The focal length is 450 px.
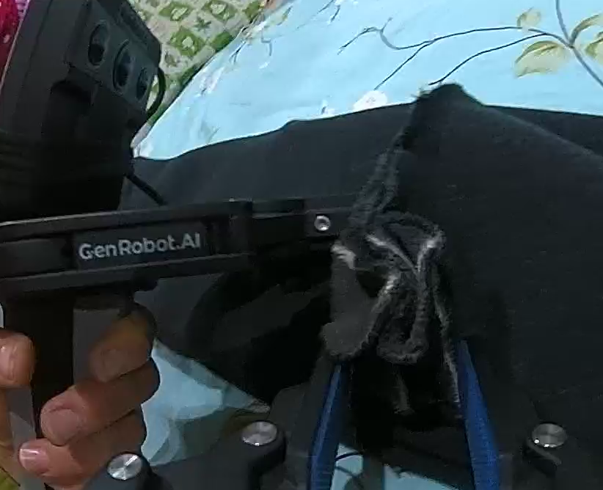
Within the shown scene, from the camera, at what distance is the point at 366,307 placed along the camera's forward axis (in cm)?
11.2

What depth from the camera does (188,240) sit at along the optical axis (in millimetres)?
122

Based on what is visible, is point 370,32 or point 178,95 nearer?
point 370,32

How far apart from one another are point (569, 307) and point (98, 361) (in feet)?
0.453

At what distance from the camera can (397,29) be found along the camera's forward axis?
29.5cm

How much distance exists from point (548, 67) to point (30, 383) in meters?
0.249

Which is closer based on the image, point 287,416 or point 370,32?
point 287,416

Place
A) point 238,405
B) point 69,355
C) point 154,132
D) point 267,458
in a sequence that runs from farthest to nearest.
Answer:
point 154,132
point 238,405
point 69,355
point 267,458

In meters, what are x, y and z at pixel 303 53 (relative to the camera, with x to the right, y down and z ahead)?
(-0.004, -0.173, 0.385)

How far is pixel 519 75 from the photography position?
0.188 meters

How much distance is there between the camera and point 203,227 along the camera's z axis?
0.123m

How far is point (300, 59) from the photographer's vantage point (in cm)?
38.2

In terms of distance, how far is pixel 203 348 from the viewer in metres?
0.201

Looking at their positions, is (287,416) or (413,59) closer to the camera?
(287,416)

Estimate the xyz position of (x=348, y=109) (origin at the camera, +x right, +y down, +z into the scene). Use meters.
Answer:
(0.028, -0.087, 0.279)

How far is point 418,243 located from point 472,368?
0.035 meters

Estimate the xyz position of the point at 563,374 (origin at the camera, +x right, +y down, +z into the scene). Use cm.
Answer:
(6.3, 3.3, 9.5)

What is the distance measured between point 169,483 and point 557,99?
0.193 meters

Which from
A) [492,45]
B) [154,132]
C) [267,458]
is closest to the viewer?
[267,458]

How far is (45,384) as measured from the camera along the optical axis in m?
0.130

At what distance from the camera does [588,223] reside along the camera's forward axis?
0.311ft

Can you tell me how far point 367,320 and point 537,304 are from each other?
0.142ft
